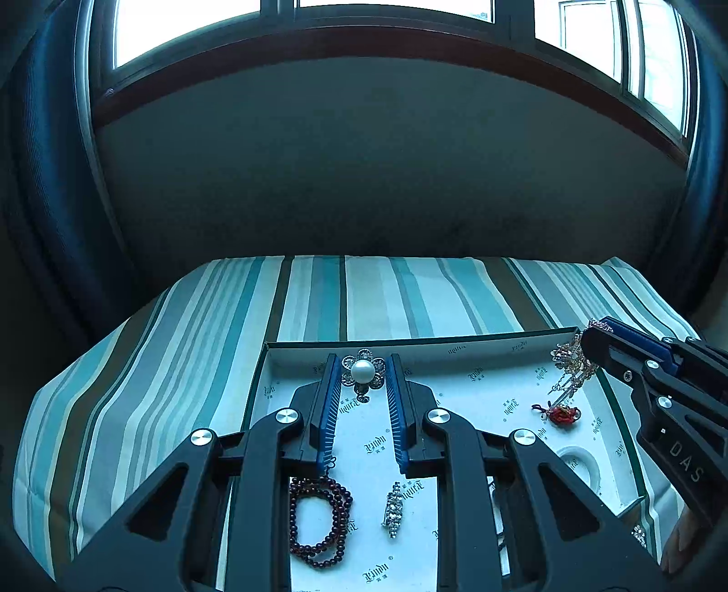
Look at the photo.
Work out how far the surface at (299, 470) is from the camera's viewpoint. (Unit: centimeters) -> 6.3 cm
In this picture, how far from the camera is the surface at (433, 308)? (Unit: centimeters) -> 32.1 cm
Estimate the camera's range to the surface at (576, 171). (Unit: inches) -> 20.7 in
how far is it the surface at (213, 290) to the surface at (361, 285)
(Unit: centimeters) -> 21.7 cm
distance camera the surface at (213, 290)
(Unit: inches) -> 14.5 in
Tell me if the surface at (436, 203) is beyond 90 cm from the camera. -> No
